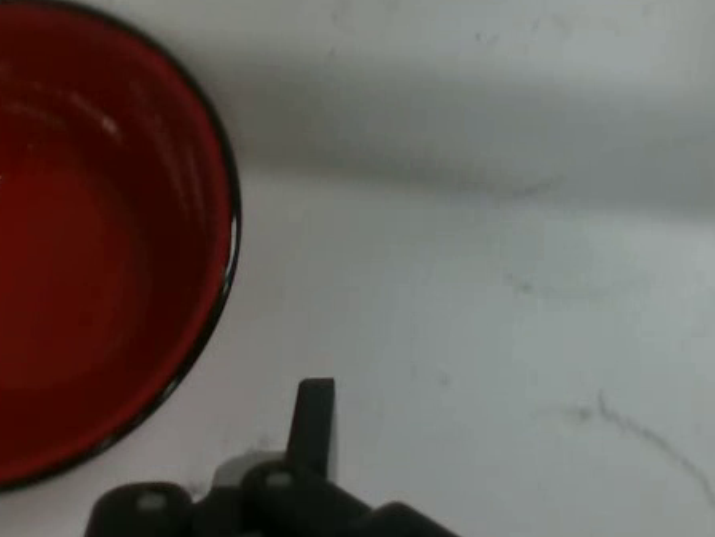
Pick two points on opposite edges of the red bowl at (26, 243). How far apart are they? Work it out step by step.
True size ≈ 14.7 cm
Edges: (56, 0), (56, 472)
Size in the image = 472 - 0 = 472 px
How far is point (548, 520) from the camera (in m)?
0.324
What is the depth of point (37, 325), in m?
0.334
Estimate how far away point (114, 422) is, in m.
0.275
